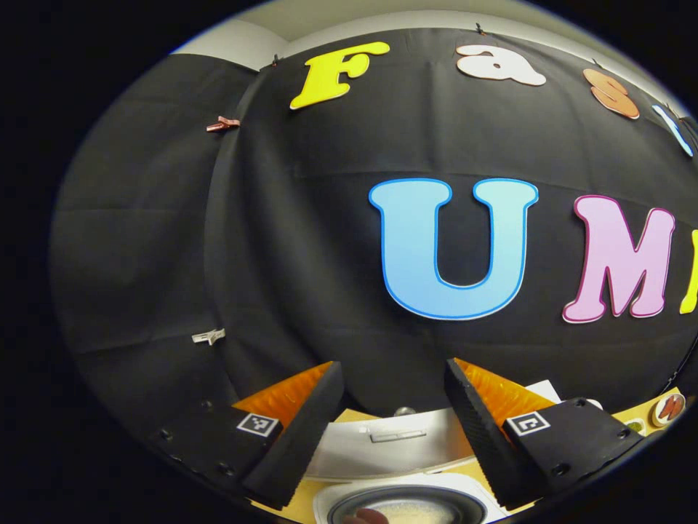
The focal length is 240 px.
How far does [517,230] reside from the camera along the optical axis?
1.060 feet

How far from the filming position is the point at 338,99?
1.507ft

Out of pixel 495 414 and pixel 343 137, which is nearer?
pixel 495 414

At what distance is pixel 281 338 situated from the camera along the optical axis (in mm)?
588

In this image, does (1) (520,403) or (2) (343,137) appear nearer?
(1) (520,403)

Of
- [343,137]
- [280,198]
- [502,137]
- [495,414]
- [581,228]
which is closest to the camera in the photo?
[495,414]

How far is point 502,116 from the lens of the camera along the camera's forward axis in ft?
0.98

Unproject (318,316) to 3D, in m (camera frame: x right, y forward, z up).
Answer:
(-0.074, 0.519, -0.140)

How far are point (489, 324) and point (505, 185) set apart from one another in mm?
295

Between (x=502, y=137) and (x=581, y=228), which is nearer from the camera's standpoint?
(x=581, y=228)

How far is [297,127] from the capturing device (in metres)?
0.52

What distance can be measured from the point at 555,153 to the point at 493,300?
0.36 metres

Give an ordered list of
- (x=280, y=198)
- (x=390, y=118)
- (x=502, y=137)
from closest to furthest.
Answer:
(x=502, y=137) → (x=390, y=118) → (x=280, y=198)

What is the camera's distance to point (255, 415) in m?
0.07

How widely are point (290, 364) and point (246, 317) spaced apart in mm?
195

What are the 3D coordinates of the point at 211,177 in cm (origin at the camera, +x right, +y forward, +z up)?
(-44.8, 59.7, 29.7)

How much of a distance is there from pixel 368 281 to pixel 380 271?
33mm

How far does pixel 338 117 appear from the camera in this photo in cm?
46.2

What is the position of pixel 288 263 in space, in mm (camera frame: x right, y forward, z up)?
(-145, 539, -4)

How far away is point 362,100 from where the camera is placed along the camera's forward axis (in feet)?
1.42

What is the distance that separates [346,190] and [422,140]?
0.20 metres

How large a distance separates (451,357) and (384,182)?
1.376 feet

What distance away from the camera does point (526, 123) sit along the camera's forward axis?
0.913 feet
